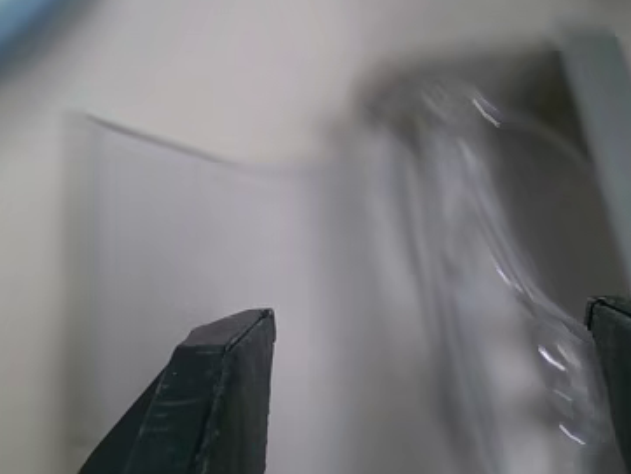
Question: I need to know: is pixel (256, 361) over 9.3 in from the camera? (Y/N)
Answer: N

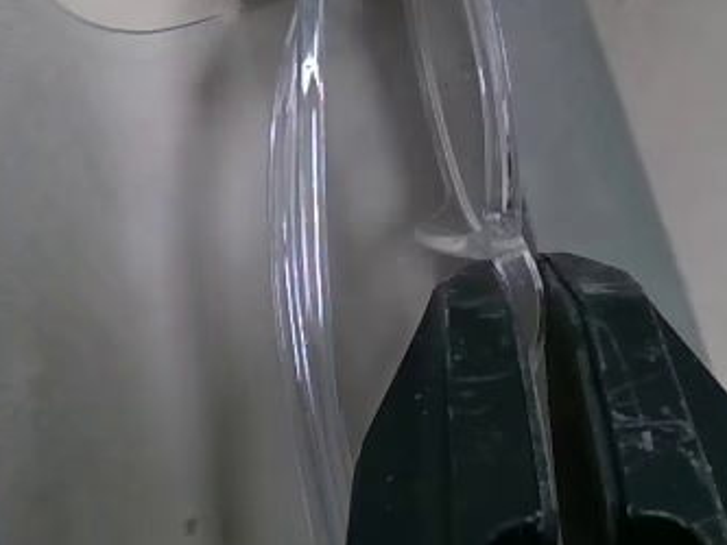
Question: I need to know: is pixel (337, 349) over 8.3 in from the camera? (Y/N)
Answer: N

